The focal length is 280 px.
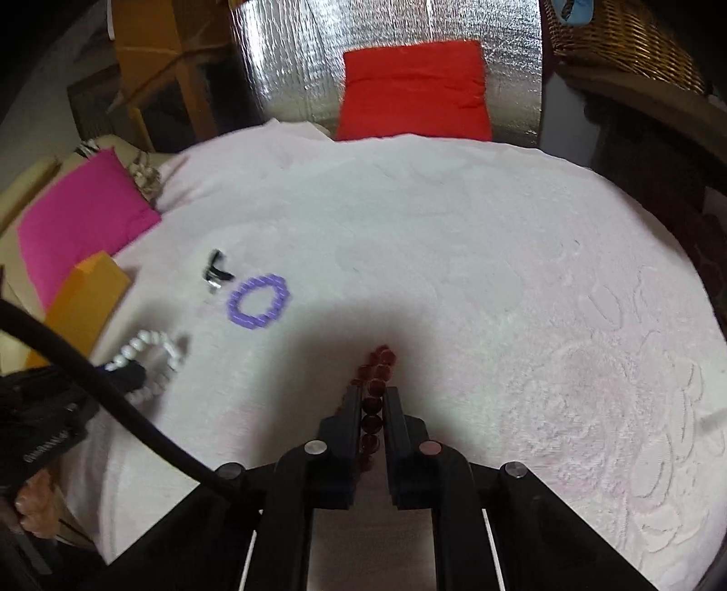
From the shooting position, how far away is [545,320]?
0.571 feet

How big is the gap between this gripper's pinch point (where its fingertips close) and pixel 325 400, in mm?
40

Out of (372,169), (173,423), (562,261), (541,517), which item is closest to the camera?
(541,517)

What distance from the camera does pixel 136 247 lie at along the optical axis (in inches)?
15.53

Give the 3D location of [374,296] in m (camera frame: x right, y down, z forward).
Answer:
(0.005, -0.018, 0.204)

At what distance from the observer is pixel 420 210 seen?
27.1 centimetres

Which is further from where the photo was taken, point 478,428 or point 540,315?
point 540,315

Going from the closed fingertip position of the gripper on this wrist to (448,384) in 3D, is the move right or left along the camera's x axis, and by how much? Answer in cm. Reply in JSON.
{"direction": "right", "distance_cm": 4.6}

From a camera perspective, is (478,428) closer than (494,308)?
Yes

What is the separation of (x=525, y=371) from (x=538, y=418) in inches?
1.27

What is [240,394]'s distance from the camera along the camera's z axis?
0.167 metres

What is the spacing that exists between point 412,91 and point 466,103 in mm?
142

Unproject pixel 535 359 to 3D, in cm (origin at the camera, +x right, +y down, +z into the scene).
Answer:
(10.9, 2.5, 15.7)

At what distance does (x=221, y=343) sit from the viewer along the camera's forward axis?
198 mm

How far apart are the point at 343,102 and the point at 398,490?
2.786 feet

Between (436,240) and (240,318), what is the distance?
0.590 feet

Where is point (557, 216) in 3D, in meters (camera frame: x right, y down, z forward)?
(0.220, -0.121, 0.252)

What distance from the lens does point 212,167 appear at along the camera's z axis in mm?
497

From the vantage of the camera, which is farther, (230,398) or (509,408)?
(230,398)

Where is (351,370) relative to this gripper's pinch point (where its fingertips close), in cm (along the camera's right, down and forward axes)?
(-1.1, -0.6, 4.0)

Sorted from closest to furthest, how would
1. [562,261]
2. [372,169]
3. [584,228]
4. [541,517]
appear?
[541,517] < [562,261] < [584,228] < [372,169]

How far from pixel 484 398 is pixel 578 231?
0.774ft

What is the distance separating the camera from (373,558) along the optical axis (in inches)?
3.92

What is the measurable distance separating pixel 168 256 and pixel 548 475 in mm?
469

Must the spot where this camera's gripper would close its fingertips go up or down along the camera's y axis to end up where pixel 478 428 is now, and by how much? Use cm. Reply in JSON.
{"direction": "down", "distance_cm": 2.2}

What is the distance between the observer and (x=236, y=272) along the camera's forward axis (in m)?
0.252

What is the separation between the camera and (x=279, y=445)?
143 mm
